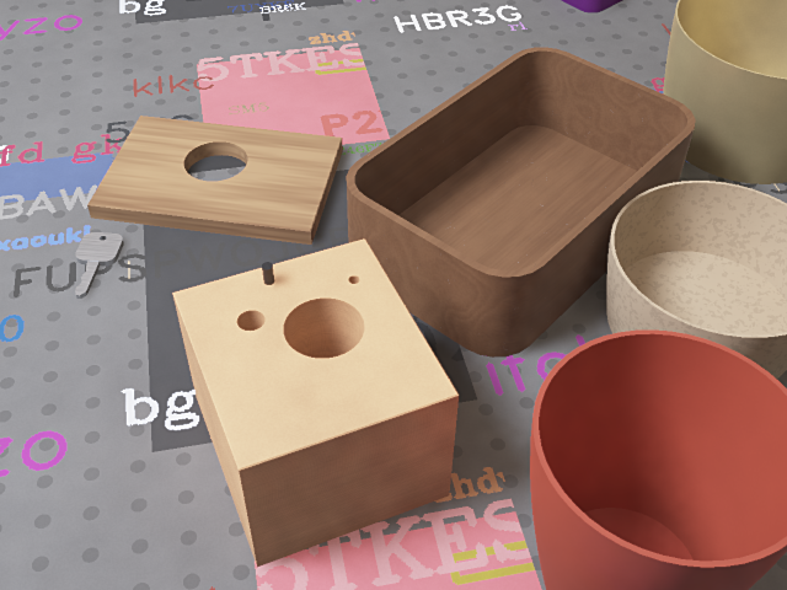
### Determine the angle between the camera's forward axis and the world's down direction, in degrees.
44

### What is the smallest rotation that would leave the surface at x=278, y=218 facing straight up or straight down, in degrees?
0

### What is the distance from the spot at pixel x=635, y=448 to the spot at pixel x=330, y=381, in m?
0.131

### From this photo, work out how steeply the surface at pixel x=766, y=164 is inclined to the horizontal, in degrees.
82

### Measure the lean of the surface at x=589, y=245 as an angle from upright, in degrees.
0

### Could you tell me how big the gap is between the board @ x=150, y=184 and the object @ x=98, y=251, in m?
0.014

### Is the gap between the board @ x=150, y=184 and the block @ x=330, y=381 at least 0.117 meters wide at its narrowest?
no

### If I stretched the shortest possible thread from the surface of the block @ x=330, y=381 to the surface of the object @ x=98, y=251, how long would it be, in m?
0.095

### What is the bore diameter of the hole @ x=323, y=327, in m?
0.034

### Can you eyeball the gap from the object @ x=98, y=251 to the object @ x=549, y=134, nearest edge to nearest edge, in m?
0.127

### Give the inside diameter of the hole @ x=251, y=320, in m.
0.012

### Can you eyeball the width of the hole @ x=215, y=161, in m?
0.038

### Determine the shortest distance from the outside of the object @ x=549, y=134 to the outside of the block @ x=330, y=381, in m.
0.031

